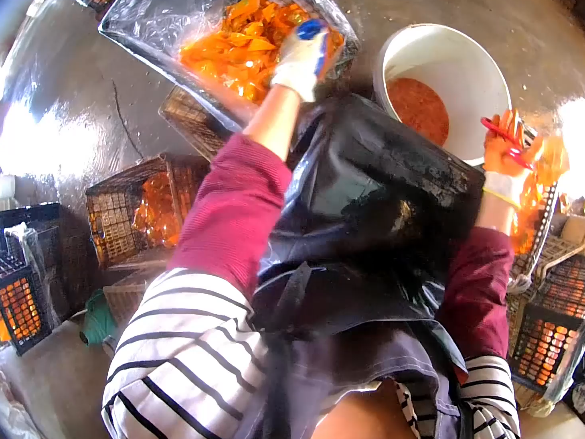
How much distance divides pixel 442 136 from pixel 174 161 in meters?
0.80

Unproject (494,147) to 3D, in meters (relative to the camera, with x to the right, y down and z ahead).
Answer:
(0.318, -0.115, 0.283)

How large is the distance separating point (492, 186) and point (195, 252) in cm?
39.3

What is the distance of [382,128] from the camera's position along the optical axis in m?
0.31

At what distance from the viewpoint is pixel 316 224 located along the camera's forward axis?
0.38 meters

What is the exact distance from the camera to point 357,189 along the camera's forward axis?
1.156 ft

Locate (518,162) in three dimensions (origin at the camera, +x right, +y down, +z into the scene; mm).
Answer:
(328, -84, 241)

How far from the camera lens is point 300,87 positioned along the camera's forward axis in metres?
0.31

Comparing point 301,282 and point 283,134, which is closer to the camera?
point 301,282

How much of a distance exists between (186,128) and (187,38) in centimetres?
24.0

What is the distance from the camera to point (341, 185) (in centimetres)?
35.2

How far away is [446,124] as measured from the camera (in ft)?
2.06

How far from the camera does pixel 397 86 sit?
0.61m

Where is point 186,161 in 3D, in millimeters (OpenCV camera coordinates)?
(-292, -156, 623)

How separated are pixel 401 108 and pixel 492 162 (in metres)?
0.42

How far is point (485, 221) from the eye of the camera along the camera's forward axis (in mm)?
277

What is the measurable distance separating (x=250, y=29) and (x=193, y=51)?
0.13 meters

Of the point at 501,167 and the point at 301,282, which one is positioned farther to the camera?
the point at 501,167

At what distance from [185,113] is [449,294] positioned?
2.536 feet

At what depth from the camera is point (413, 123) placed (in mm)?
624
